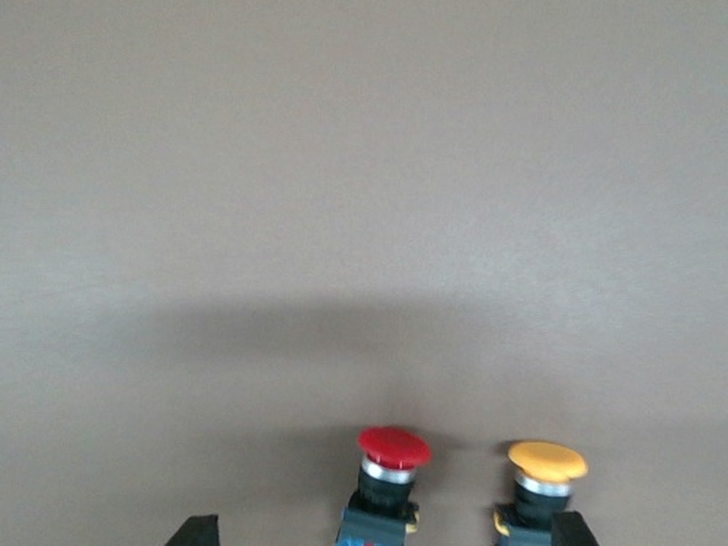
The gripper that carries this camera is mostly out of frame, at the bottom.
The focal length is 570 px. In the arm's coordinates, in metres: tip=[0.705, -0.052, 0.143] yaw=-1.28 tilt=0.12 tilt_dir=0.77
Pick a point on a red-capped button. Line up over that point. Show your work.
Red-capped button: at (392, 447)
Spot straight below the gripper: (414, 425)
Gap right in the image ≈ -0.009 m
Gap up in the image ≈ -0.007 m
Image right, in the arm's axes = (cos(yaw), sin(yaw)) = (cos(-1.28), sin(-1.28)) = (0.287, -0.958)
Image up, in the arm's axes = (-sin(yaw), cos(yaw)) = (0.958, 0.287)
Move = gap right · image right + gap up · image up = -0.009 · (0.287, -0.958) + (-0.007) · (0.958, 0.287) = (-0.009, 0.007) m
Goal = tip + move = (0.705, -0.052) + (-0.009, 0.007) = (0.696, -0.045) m
Length of the move = √((-0.009)² + 0.007²) = 0.011 m
Lined up before the move (within 0.02 m)? 0.011 < 0.02, so yes
